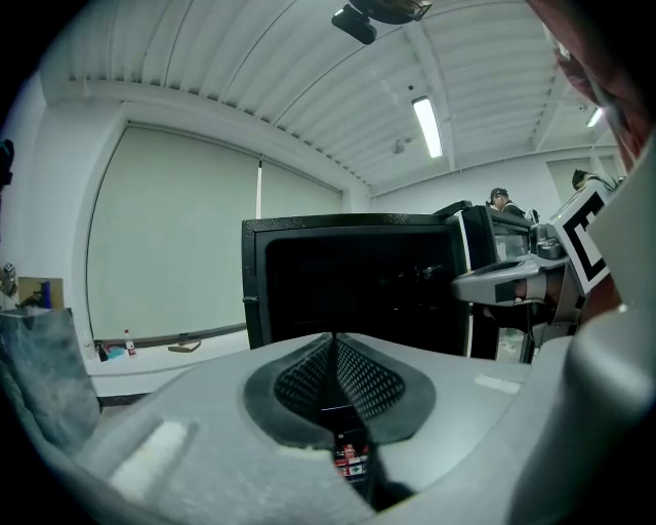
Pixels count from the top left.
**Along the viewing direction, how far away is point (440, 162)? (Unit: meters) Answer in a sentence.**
The depth of point (440, 162) is 2.701 m.

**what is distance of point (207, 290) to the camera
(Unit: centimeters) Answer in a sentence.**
Looking through the camera, point (207, 290) is about 131.1 cm away.

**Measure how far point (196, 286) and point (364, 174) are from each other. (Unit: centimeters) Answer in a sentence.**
The 3D distance between point (196, 286) and point (364, 174) comes to 384.1 cm.

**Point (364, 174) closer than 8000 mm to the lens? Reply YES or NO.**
YES

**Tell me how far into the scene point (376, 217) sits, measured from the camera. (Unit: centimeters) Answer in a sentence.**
Point (376, 217) is at a depth of 21.7 cm.

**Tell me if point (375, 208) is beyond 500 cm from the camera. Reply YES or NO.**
NO

